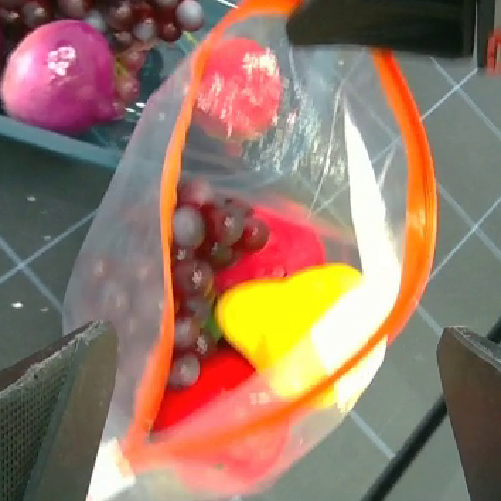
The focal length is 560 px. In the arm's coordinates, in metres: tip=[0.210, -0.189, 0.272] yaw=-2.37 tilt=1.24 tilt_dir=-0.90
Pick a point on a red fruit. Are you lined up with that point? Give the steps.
Red fruit: at (239, 96)
Where the gripper would land, going straight down: (195, 404)
Offset right in the picture ≈ 0.002 m
Offset up in the picture ≈ 0.132 m
Picture right, in the arm's axes = (cos(yaw), sin(yaw)) = (cos(-2.37), sin(-2.37)) = (-0.717, -0.697)
Picture up, in the arm's axes = (-sin(yaw), cos(yaw)) = (0.697, -0.717)
Move = offset right × picture right + offset up × picture up = 0.002 × (-0.717, -0.697) + 0.132 × (0.697, -0.717) = (0.091, -0.096) m
Target = tip + move = (0.210, -0.189) + (0.091, -0.096) = (0.301, -0.285) m
Length of the move = √(0.091² + (-0.096)²) = 0.132 m
Lined up (within 0.02 m)? 0.132 ≥ 0.02, so no
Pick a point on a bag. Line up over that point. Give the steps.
Bag: at (309, 137)
Where the gripper would land, going straight down: (195, 404)
Offset right in the picture ≈ 0.040 m
Offset up in the picture ≈ 0.121 m
Picture right, in the arm's axes = (cos(yaw), sin(yaw)) = (cos(-2.37), sin(-2.37)) = (-0.717, -0.697)
Picture up, in the arm's axes = (-sin(yaw), cos(yaw)) = (0.697, -0.717)
Move = offset right × picture right + offset up × picture up = 0.040 × (-0.717, -0.697) + 0.121 × (0.697, -0.717) = (0.056, -0.115) m
Target = tip + move = (0.210, -0.189) + (0.056, -0.115) = (0.266, -0.304) m
Length of the move = √(0.056² + (-0.115)²) = 0.128 m
Lined up to begin with (within 0.02 m)? 0.128 ≥ 0.02, so no
